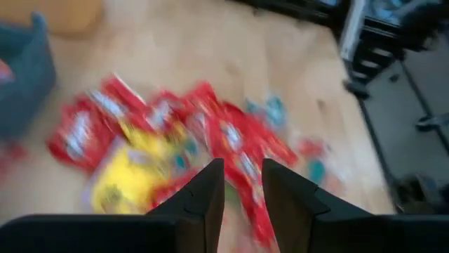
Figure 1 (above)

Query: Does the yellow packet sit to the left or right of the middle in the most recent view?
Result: left
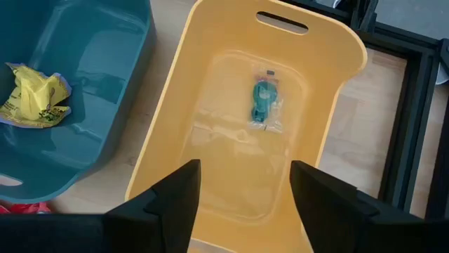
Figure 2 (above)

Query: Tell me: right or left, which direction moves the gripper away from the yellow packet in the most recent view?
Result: right
